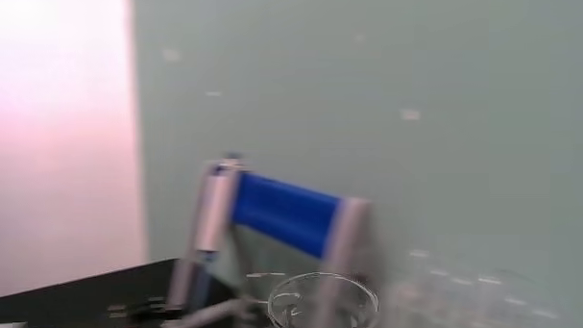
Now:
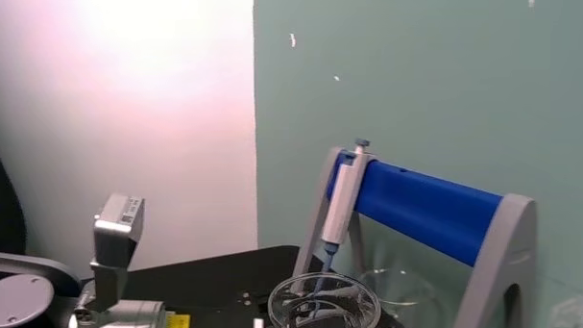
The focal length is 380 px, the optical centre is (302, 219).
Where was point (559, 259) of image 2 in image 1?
[397, 250]
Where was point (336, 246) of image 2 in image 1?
[213, 254]
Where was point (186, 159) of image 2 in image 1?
[59, 173]
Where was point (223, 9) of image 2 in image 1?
[94, 17]
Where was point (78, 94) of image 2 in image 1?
out of view
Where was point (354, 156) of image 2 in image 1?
[226, 168]
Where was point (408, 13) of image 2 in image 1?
[271, 39]
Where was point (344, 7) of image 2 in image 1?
[216, 27]
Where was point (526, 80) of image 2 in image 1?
[364, 102]
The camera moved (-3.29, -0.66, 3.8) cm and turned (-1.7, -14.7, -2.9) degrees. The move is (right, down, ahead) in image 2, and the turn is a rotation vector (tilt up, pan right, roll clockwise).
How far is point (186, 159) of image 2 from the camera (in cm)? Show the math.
Match in image 1: (59, 173)
Lens distortion: small
With the camera's turn undone = (59, 173) rotated by (1.7, 14.7, 2.9) degrees = (181, 159)
Disparity in x = 181 - 186 = -5 px, too small to triangulate
Estimated depth ≈ 101.3 cm
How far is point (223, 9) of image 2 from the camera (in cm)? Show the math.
Match in image 1: (94, 17)
Lens distortion: small
With the camera's turn undone = (94, 17) rotated by (1.7, 14.7, 2.9) degrees = (215, 15)
Disparity in x = 215 - 223 = -8 px, too small to triangulate
Estimated depth ≈ 92.1 cm
